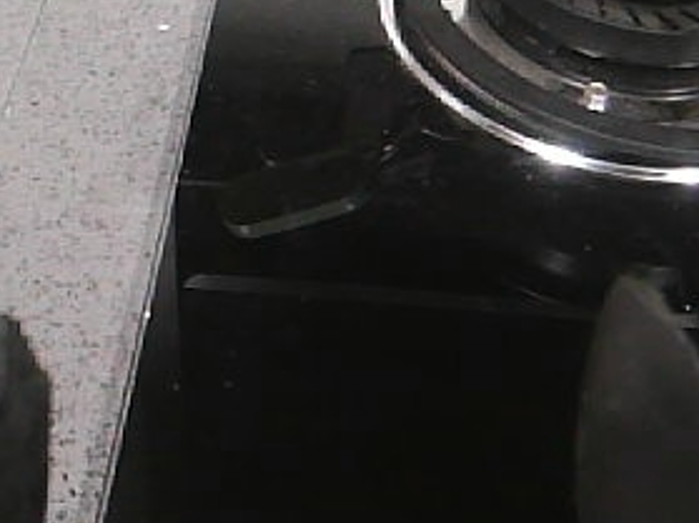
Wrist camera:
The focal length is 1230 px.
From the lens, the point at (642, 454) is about 0.110 metres away.
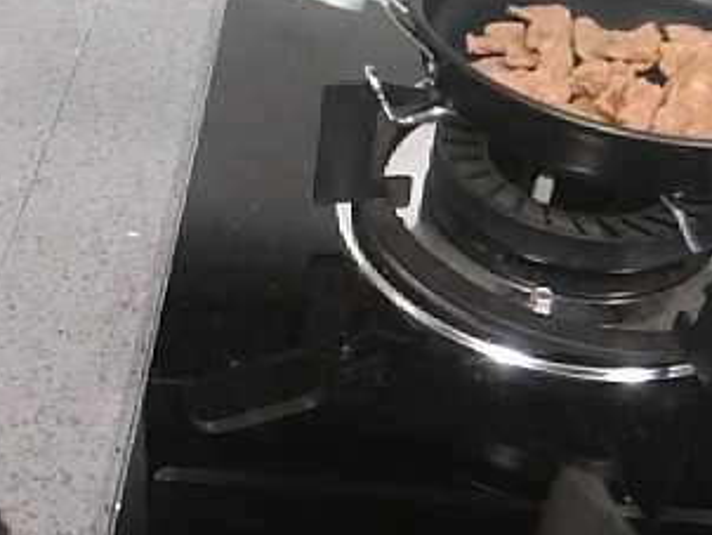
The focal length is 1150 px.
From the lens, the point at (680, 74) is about 0.404 metres away.
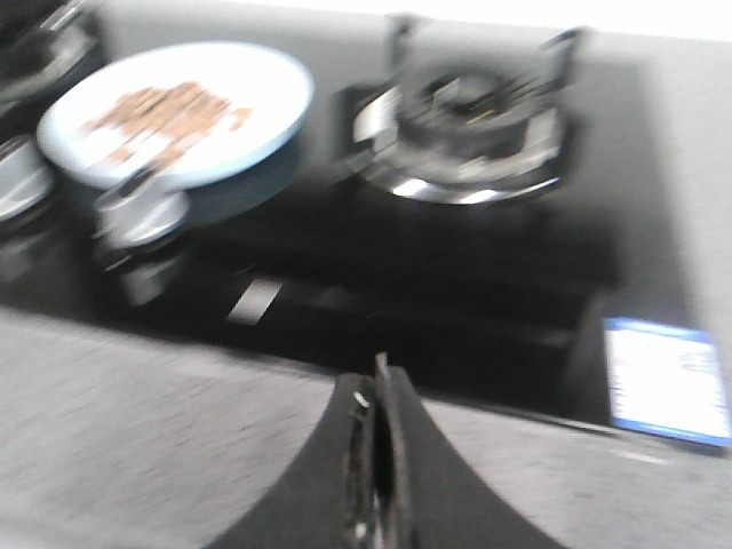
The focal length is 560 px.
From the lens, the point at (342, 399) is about 0.099 metres away.
